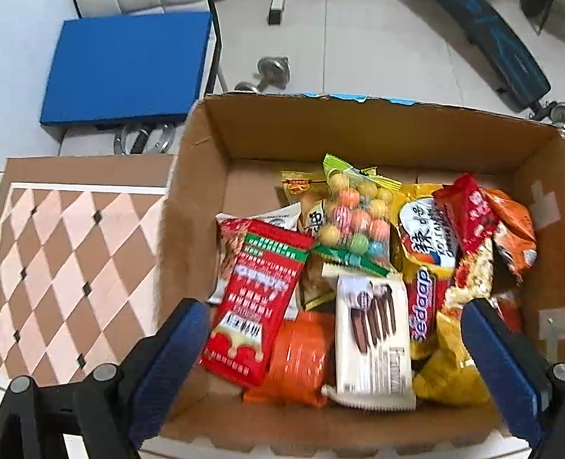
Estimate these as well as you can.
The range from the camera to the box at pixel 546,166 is 9.7 in.
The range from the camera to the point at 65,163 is 14.6 in.
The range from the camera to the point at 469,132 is 9.9 in.
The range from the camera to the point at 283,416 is 8.9 in.
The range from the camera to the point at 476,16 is 44.1 in.
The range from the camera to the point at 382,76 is 49.5 in.
